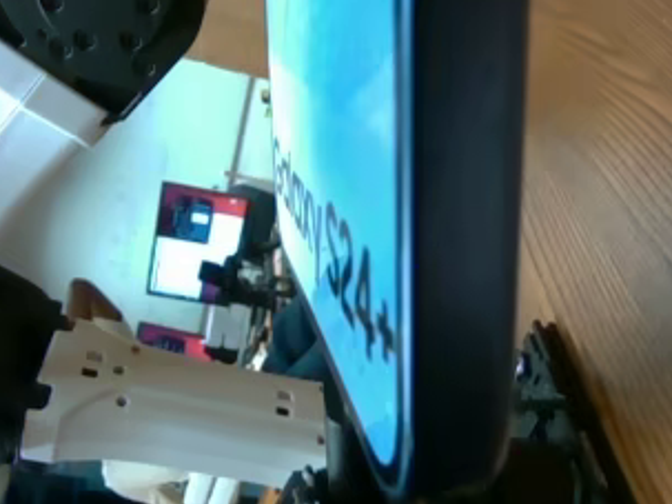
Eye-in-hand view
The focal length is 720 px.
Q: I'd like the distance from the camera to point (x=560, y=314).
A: 576 mm
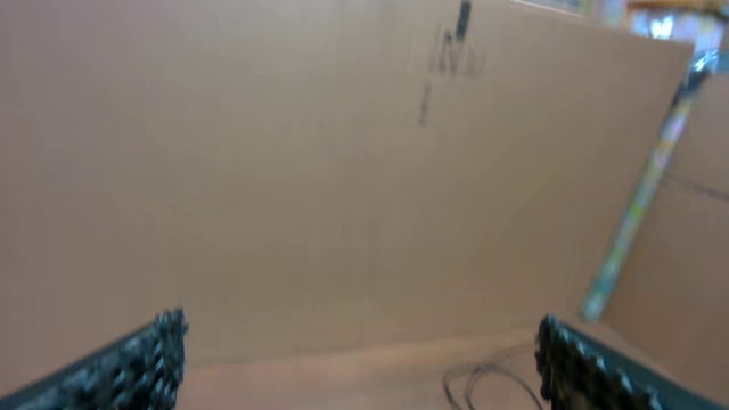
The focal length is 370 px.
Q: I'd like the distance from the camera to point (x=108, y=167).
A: 565 mm
